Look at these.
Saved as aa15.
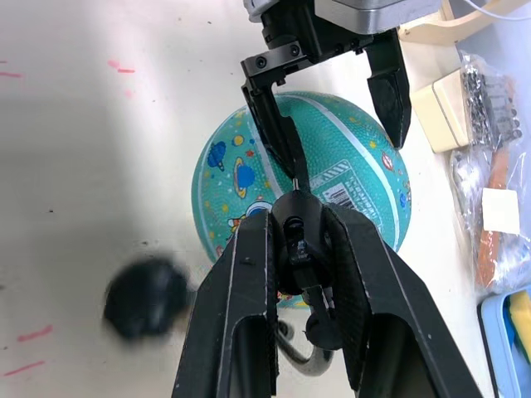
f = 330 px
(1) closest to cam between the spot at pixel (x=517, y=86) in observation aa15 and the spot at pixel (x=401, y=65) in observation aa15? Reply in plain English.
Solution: The spot at pixel (x=401, y=65) in observation aa15 is closest.
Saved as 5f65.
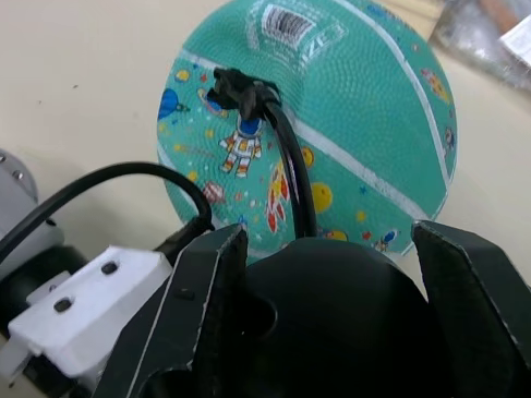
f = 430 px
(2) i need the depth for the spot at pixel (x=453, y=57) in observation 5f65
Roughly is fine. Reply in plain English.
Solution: The camera is 0.51 m from the spot at pixel (x=453, y=57) in observation 5f65.
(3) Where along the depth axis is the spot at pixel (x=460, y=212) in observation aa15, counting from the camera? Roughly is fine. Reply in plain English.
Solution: I'd estimate 0.51 m.
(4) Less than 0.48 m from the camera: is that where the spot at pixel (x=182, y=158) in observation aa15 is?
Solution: yes
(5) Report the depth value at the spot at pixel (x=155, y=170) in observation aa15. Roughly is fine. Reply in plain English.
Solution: 0.29 m or so.
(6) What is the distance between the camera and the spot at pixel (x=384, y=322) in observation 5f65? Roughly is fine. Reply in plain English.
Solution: 0.08 m or so.
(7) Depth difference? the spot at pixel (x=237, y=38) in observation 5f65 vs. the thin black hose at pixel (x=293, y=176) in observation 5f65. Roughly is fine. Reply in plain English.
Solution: My estimate is 0.05 m.
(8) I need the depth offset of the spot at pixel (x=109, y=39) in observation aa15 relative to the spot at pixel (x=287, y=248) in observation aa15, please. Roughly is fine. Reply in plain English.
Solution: 0.20 m farther.
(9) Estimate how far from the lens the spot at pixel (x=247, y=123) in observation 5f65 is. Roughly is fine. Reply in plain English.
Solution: I'd say 0.21 m.
